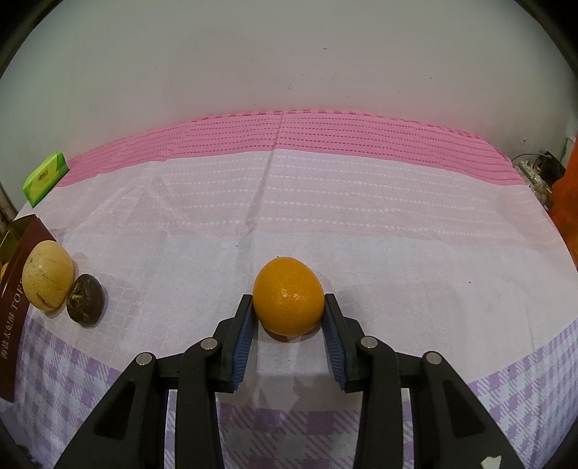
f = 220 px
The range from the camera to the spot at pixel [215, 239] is 16 cm.
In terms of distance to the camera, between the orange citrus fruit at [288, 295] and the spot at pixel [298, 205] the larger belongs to the spot at pixel [298, 205].
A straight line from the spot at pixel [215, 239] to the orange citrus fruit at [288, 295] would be 8 cm long.
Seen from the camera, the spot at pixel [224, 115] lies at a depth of 32 cm.
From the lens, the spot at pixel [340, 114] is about 30 cm away.
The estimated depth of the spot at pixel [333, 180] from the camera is 20 cm.
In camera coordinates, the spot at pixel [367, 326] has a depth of 11 cm.
